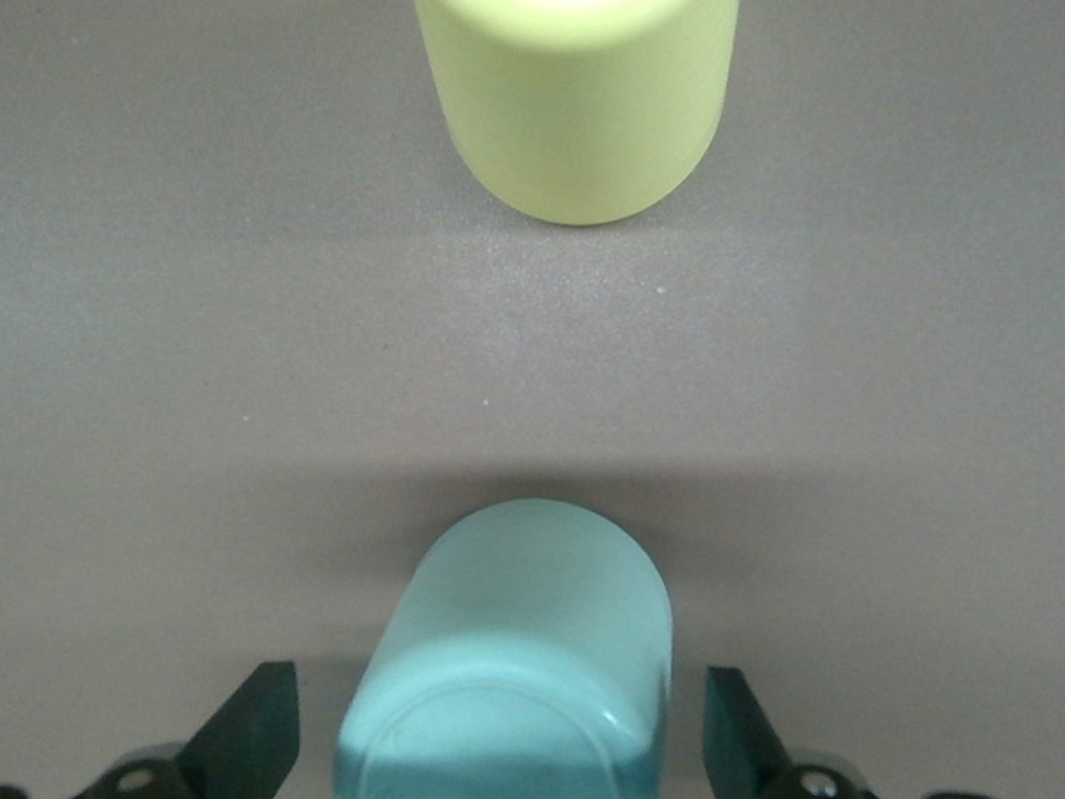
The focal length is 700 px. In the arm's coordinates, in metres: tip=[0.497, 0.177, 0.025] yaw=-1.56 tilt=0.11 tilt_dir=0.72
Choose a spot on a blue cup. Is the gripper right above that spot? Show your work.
Blue cup: at (503, 730)
Going straight down, the gripper lands at: (508, 685)
Gap right in the image ~ 0.005 m
Gap up in the image ~ 0.013 m, after correcting for the viewing angle (in raw pixels, the point is below the landing spot)
Image right, in the arm's axes = (cos(yaw), sin(yaw)) = (cos(-1.56), sin(-1.56)) = (0.011, -1.000)
Image up, in the arm's axes = (-sin(yaw), cos(yaw)) = (1.000, 0.011)
Move = gap right * image right + gap up * image up = 0.005 * (0.011, -1.000) + 0.013 * (1.000, 0.011) = (0.013, -0.005) m
Target = tip + move = (0.497, 0.177) + (0.013, -0.005) = (0.510, 0.172) m
Distance to move = sqrt(0.013**2 + (-0.005)**2) = 0.014 m
Lined up (within 0.02 m)? 0.014 < 0.02, so yes
